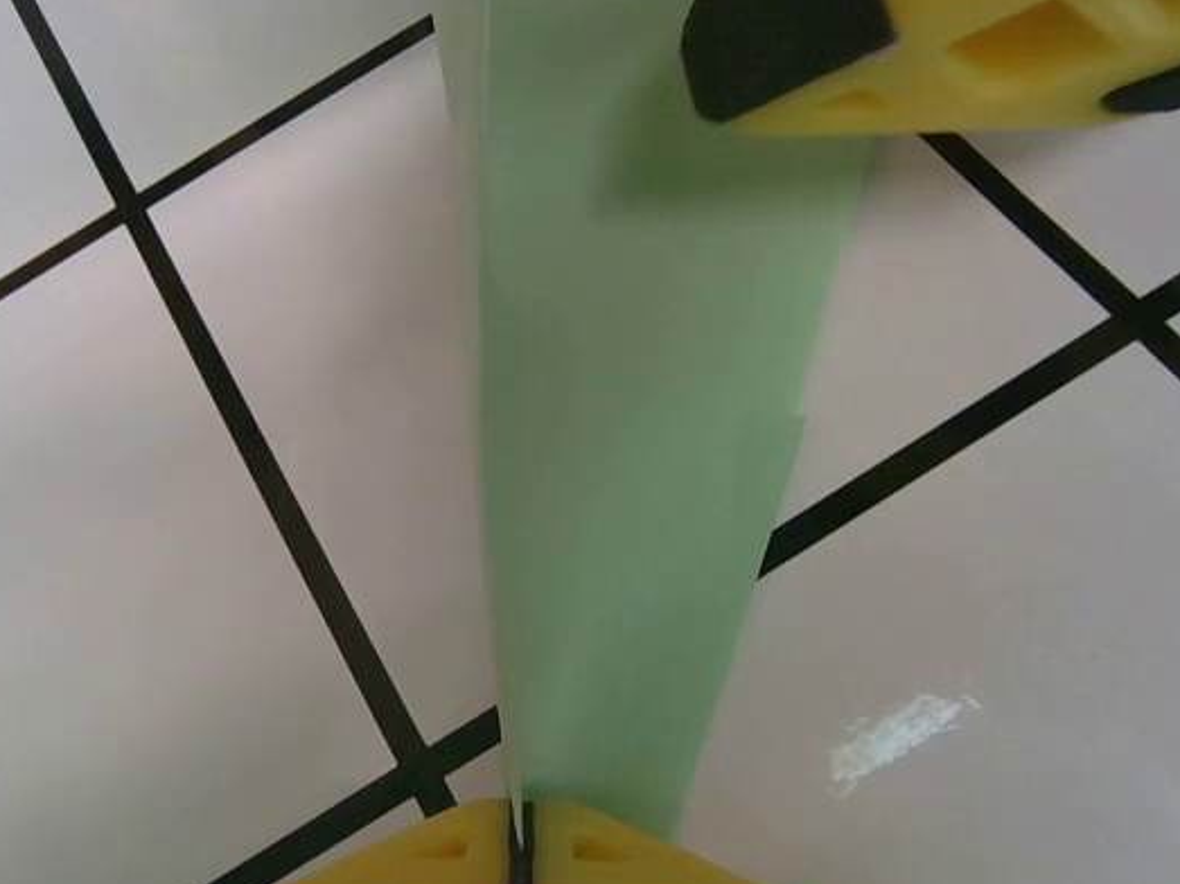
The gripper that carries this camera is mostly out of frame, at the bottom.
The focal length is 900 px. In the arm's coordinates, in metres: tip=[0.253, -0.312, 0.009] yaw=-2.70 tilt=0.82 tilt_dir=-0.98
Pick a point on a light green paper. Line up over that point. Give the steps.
Light green paper: at (657, 246)
Spot straight below the gripper: (530, 848)
Offset right in the image ~ 0.018 m
Offset up in the image ~ 0.073 m
Image right, in the arm's axes = (cos(yaw), sin(yaw)) = (cos(-2.70), sin(-2.70)) = (-0.904, -0.427)
Image up, in the arm's axes = (-sin(yaw), cos(yaw)) = (0.427, -0.904)
Move = offset right * image right + offset up * image up = 0.018 * (-0.904, -0.427) + 0.073 * (0.427, -0.904) = (0.015, -0.074) m
New position = tip + move = (0.253, -0.312) + (0.015, -0.074) = (0.268, -0.386) m
Length of the move = sqrt(0.015**2 + (-0.074)**2) = 0.076 m
Lined up before moving (within 0.02 m)? 0.076 >= 0.02, so no
